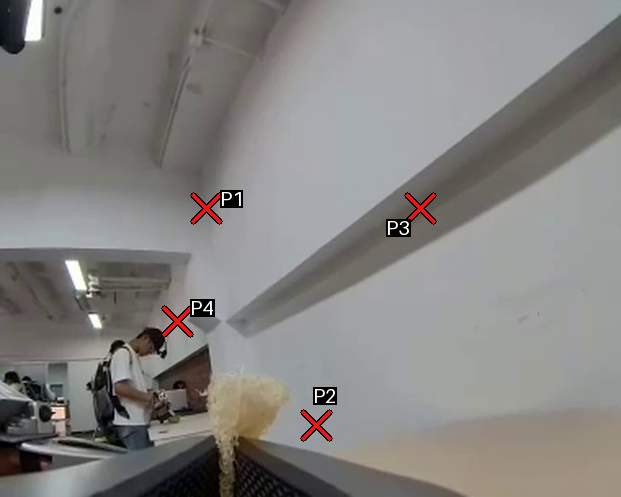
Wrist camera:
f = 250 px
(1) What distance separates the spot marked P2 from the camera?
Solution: 100cm
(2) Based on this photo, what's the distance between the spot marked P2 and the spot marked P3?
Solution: 101cm
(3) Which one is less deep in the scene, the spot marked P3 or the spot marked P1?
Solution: The spot marked P3
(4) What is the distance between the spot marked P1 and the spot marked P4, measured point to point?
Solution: 174cm
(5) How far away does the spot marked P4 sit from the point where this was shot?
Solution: 282cm
